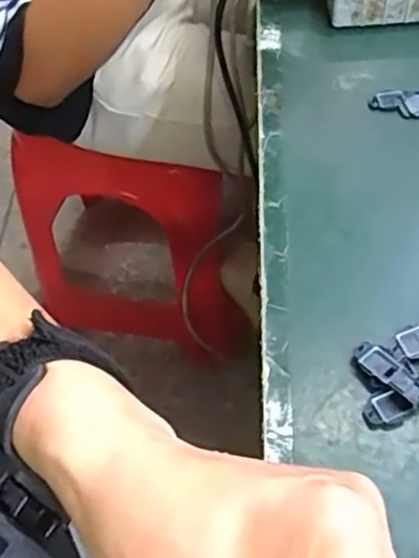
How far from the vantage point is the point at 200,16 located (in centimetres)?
74.8

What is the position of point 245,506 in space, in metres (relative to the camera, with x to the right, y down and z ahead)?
(0.010, 0.062, 0.195)

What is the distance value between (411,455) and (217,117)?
1.494ft

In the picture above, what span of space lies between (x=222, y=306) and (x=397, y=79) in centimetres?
62.9

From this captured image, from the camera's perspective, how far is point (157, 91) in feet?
2.241

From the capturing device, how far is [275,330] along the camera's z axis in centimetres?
34.8

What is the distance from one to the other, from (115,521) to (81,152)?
70.1cm

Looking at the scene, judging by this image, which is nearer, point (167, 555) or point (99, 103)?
point (167, 555)

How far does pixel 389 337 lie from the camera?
33.5 cm

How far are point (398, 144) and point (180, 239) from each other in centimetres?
52.3

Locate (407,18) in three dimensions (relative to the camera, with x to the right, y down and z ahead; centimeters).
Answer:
(14.1, -18.6, 46.5)

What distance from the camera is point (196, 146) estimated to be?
0.725m

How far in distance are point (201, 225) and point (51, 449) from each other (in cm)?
67.8

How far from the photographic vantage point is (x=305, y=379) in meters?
0.331

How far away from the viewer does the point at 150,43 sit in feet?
2.244

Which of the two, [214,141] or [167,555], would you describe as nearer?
[167,555]

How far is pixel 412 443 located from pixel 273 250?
0.123 meters

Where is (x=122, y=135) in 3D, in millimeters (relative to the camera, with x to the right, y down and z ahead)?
(-96, -160, 748)

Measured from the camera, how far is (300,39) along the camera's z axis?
46.8 cm

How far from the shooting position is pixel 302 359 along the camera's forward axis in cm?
33.6
